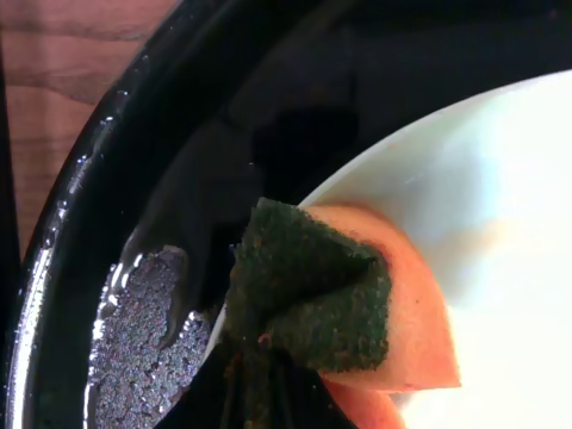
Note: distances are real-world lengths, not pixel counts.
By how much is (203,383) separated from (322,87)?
7.3cm

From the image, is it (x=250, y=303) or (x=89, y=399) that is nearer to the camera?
(x=250, y=303)

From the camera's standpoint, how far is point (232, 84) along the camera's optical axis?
96mm

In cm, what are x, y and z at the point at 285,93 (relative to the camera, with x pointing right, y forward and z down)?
(0.0, 9.8, -3.1)

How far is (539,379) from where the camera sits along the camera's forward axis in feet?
0.370

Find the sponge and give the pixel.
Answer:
(330,297)

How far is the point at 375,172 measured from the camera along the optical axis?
0.101m

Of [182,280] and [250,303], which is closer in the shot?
[250,303]

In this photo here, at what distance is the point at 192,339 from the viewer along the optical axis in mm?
112

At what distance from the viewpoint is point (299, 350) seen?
81 millimetres

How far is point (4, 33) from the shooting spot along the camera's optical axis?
0.102 metres

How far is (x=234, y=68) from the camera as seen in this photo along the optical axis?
9.4 cm

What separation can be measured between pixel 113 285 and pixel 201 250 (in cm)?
2.7

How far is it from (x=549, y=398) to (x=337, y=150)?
3.61 inches

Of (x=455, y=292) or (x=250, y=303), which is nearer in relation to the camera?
(x=250, y=303)

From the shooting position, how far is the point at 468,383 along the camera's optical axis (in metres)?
0.114

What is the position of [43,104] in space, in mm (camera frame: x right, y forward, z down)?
(-70, 105, -32)

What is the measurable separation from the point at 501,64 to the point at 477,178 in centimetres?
2.7
